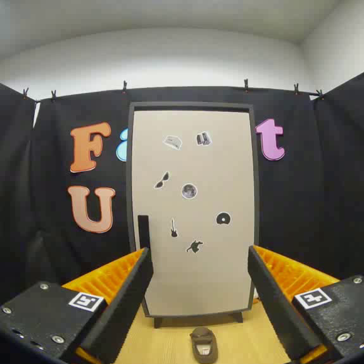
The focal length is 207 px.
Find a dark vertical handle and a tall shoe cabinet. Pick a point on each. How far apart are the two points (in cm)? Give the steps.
Dark vertical handle: at (144, 232), depth ≈ 51.4 cm
Tall shoe cabinet: at (192, 206), depth ≈ 54.4 cm
Offset across the image ≈ 15.1 cm
Depth offset = 54.4 − 51.4 = 3.0 cm
Distance = √(offset across the image² + depth offset²) = √(15.1² + 3.0²) = 15.4 cm
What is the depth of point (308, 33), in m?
1.605
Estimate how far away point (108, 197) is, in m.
0.997
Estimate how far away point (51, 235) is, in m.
0.933
